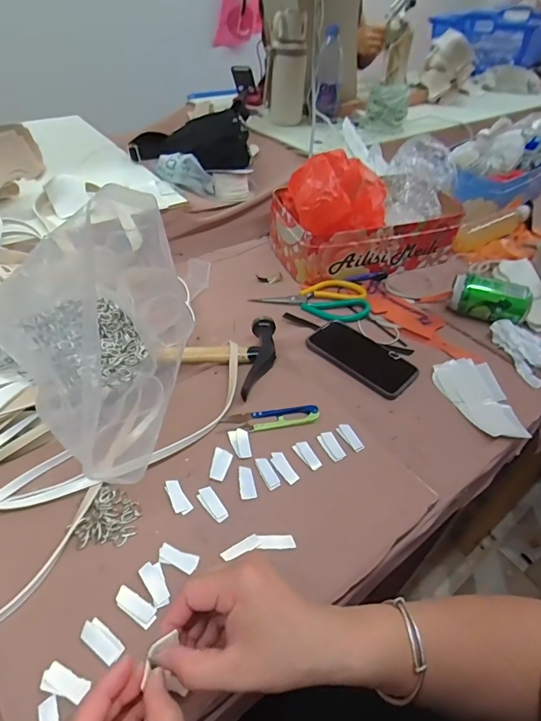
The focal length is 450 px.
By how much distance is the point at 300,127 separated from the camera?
1066 millimetres

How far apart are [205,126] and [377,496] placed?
79.2 centimetres

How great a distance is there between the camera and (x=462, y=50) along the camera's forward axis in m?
1.21

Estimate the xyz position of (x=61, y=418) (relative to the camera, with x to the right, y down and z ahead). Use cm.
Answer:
(-19.1, 5.3, 41.3)

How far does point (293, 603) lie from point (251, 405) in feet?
0.91

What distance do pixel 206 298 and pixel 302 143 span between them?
0.51 m

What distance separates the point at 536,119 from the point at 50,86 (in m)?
1.57

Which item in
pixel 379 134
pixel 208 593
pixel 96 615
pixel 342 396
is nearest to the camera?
pixel 208 593

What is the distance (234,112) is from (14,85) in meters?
1.18

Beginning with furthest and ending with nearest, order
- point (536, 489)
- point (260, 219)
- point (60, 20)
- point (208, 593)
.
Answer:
point (60, 20) → point (536, 489) → point (260, 219) → point (208, 593)

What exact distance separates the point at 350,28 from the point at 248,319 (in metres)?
0.83

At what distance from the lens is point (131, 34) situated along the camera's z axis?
5.186ft

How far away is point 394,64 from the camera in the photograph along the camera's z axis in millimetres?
1009

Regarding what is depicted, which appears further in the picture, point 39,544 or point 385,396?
point 385,396

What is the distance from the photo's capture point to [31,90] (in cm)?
160.4

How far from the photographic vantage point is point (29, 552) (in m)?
0.41

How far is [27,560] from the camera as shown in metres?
0.40

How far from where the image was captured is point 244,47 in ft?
6.71

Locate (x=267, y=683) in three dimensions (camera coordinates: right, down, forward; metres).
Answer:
(-0.002, 0.192, 0.269)

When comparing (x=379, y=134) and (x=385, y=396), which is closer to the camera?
(x=385, y=396)

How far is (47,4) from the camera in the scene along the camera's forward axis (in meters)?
1.46

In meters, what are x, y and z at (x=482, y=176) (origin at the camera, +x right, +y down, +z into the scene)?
(0.457, -0.397, 0.971)

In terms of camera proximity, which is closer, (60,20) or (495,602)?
(495,602)
